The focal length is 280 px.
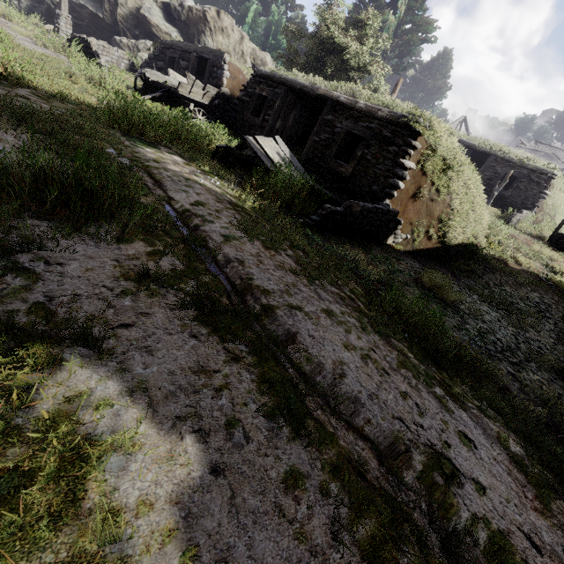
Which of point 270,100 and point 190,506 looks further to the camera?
point 270,100

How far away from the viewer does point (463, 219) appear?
9383 mm

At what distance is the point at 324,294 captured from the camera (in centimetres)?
356

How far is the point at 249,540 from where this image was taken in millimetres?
1288

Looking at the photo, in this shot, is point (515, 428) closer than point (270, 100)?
Yes

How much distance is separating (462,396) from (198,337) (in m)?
2.77

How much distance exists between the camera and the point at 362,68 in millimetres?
18688

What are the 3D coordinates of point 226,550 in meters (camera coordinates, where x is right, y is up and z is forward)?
(-0.24, -1.17, 1.22)

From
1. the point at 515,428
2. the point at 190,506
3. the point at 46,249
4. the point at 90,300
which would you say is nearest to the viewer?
the point at 190,506

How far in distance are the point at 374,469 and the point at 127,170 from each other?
188 inches

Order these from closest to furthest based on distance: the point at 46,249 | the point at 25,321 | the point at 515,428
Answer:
the point at 25,321 → the point at 46,249 → the point at 515,428

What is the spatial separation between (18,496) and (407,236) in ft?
28.8

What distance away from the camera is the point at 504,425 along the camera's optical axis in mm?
2908

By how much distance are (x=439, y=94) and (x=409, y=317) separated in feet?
191

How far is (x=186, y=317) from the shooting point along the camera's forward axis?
90.1 inches

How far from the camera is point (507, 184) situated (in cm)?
1916

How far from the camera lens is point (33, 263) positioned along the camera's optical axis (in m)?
2.08

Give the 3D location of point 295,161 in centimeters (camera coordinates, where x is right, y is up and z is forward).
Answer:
(40, 353, 827)

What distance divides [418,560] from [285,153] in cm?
844

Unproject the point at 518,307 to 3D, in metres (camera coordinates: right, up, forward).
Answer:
(6.76, -0.74, 8.05)

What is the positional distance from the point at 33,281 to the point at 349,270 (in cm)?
415

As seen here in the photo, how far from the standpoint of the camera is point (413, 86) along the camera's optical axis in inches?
1909

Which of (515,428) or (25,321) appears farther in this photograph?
(515,428)
